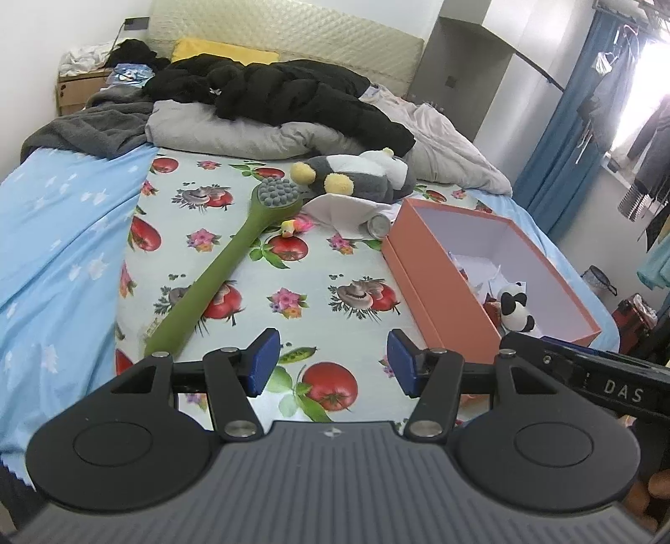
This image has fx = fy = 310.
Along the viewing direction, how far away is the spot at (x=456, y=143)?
50 inches
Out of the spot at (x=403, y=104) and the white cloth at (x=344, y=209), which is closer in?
The white cloth at (x=344, y=209)
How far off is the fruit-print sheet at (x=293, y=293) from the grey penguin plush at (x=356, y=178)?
10 inches
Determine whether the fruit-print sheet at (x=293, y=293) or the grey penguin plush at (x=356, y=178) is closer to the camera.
The fruit-print sheet
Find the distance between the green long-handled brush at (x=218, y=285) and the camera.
16 inches
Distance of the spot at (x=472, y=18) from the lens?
54 inches
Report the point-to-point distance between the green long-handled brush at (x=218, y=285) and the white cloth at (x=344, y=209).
11 inches
